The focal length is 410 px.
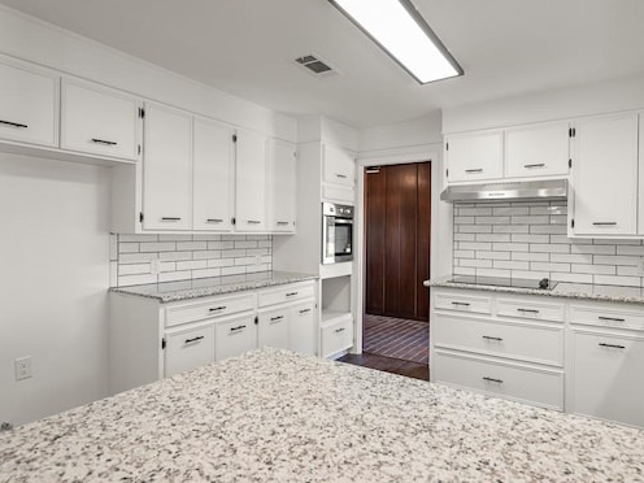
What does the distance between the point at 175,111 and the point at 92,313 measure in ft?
4.99

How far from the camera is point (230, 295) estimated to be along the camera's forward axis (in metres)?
3.02

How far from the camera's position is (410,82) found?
118 inches

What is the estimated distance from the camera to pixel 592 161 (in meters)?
2.89

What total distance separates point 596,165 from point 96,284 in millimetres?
3617

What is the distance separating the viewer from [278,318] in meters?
3.44

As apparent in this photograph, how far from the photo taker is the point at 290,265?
4.10 meters

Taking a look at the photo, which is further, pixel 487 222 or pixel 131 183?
pixel 487 222

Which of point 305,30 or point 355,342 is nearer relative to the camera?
point 305,30

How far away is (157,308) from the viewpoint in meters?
2.57

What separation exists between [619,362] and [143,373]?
3046mm

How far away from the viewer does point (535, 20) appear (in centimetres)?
209

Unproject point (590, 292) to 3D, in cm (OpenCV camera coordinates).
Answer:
(182, 35, 270)

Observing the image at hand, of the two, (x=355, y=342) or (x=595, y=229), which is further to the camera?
(x=355, y=342)

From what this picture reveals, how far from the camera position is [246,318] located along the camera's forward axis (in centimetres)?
314

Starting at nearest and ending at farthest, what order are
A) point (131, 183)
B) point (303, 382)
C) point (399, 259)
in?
point (303, 382), point (131, 183), point (399, 259)

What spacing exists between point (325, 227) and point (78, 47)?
2333mm

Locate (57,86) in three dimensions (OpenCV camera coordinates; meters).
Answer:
(-1.48, -0.87, 2.36)

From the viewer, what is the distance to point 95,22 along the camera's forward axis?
7.50 feet

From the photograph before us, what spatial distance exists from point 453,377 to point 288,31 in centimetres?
270

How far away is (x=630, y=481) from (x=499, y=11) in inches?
83.3

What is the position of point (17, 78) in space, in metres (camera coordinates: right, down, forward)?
(-1.59, -0.85, 2.21)

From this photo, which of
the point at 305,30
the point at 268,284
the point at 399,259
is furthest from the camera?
the point at 399,259
